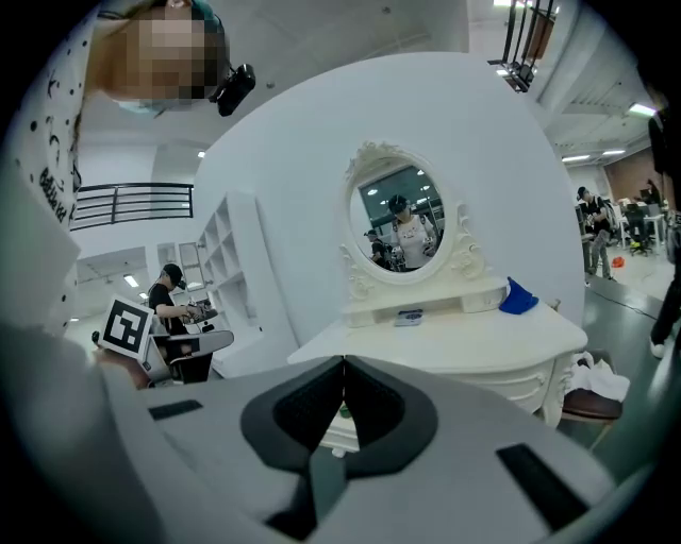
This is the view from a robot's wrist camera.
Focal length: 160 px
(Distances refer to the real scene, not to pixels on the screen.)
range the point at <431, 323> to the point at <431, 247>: 33.4 cm
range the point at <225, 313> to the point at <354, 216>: 160.7 cm
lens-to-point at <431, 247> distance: 66.4 cm
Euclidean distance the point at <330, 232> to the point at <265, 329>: 83.1 cm
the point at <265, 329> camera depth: 107.4 cm
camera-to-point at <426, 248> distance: 67.6 cm
